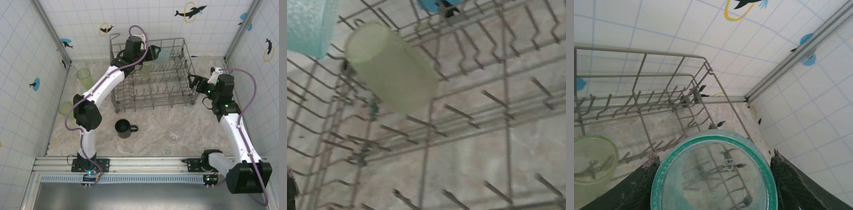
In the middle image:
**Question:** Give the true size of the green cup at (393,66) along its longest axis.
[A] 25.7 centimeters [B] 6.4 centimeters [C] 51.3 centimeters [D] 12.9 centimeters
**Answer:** D

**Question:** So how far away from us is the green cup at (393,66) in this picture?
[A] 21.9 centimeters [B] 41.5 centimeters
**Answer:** B

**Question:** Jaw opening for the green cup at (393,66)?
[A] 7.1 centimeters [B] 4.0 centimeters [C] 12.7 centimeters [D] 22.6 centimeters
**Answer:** A

